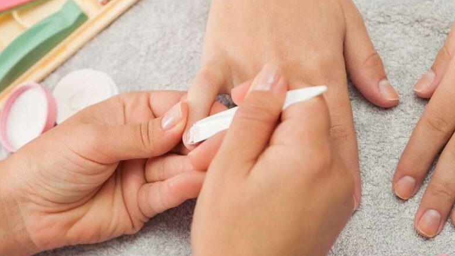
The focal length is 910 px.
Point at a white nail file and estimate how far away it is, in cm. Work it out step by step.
Position in the image: (228, 115)
Edges: (188, 135), (325, 87)
Apparent span = √((325 - 188)² + (135 - 87)²) = 145 px
Real span ≈ 7.6 cm
Depth = focal length · real span / apparent span = 910 · 7.6 / 145 = 47.7 cm
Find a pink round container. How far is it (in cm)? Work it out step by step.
Position in the image: (25, 115)
Edges: (4, 148), (46, 88)
Apparent span = √((46 - 4)² + (148 - 88)²) = 73 px
Real span ≈ 4.6 cm
Depth = focal length · real span / apparent span = 910 · 4.6 / 73 = 57.3 cm
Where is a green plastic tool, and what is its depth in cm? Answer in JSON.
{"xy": [25, 53], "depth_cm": 58.2}
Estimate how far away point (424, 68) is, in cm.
55.4
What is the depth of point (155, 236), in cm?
55.1
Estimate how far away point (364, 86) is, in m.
0.544
